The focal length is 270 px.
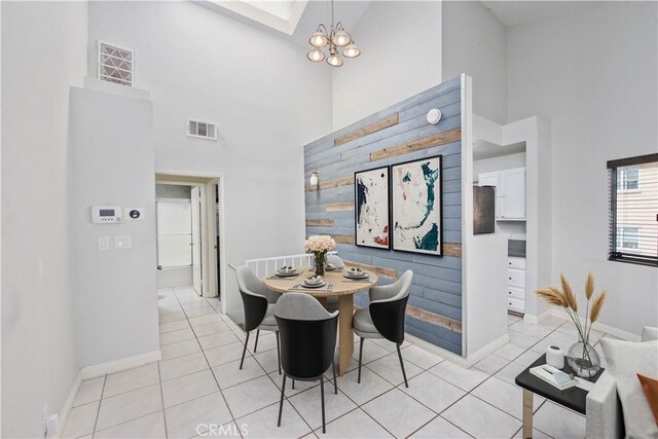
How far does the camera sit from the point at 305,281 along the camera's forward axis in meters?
2.51

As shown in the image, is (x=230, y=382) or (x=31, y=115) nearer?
(x=31, y=115)

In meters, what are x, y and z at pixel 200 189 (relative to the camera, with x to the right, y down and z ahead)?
(-2.42, -0.56, 5.16)

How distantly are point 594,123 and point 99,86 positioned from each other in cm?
587

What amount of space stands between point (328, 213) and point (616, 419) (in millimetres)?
3764

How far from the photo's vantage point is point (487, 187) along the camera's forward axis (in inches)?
124

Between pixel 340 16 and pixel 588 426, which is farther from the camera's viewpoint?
pixel 340 16

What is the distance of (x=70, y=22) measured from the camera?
102 inches

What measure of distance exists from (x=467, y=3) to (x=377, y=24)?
1.34 meters

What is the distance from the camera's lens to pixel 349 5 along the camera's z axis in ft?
15.5

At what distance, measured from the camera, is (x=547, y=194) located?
3965 millimetres

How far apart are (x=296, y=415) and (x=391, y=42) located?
16.2ft

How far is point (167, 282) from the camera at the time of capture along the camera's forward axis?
19.1 feet

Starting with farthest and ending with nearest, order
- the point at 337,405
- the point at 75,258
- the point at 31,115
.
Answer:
the point at 75,258
the point at 337,405
the point at 31,115

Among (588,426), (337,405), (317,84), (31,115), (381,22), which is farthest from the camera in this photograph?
(317,84)

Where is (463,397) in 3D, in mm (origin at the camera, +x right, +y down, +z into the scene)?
(1096, 1453, 2230)

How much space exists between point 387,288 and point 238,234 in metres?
2.74

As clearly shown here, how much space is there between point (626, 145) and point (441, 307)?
10.0ft

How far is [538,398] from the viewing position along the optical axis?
2.19 meters

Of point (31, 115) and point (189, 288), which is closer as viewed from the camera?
point (31, 115)

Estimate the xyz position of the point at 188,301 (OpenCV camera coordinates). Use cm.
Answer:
(-253, 148, 492)

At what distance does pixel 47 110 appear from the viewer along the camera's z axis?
191 centimetres

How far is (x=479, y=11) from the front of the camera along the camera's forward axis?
4094mm
